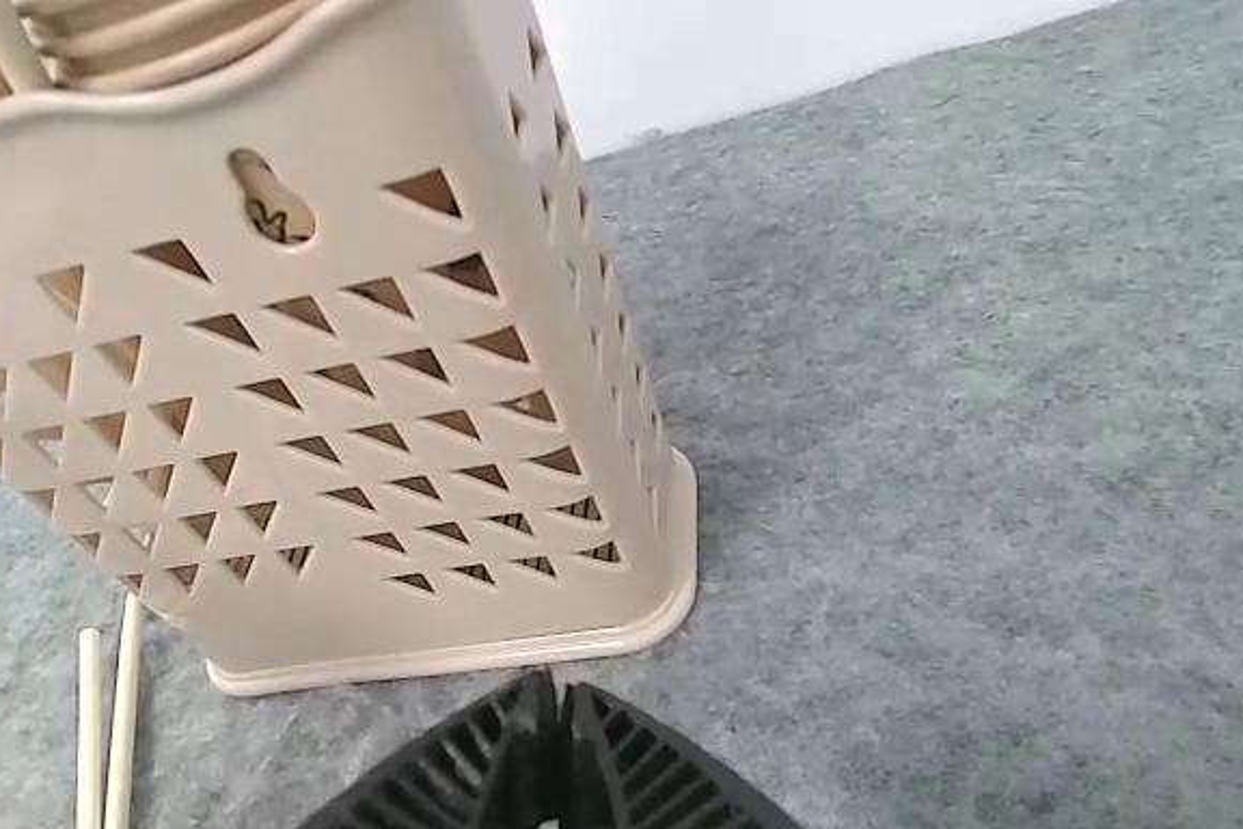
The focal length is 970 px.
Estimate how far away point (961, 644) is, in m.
0.22
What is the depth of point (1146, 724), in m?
0.20
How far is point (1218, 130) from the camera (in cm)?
30.5
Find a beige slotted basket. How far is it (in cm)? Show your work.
Location: (370, 452)
Edge pixels: (0, 474), (616, 283)
Apparent span = sqrt((616 - 0)^2 + (474 - 283)^2) = 645 px
Physical span ≈ 13.9 cm
Distance from the camera = focal length * physical span / apparent span = 970 * 13.9 / 645 = 20.9 cm
